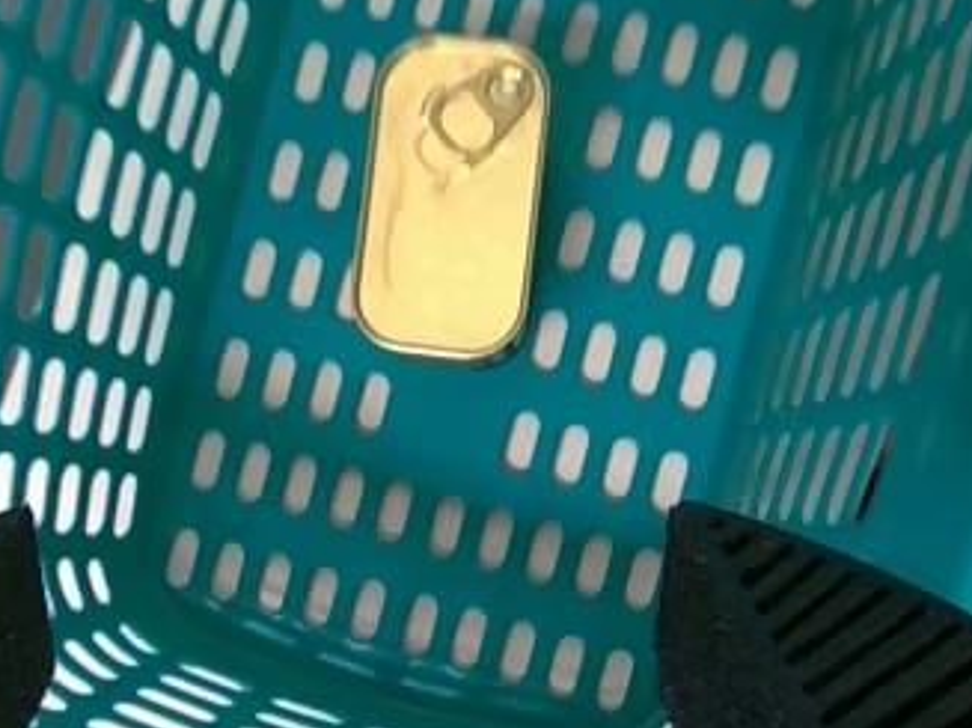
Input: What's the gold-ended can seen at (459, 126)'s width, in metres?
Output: 0.050 metres
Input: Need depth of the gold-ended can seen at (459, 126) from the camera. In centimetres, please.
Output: 33.4 centimetres
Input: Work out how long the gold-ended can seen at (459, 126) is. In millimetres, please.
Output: 91 millimetres
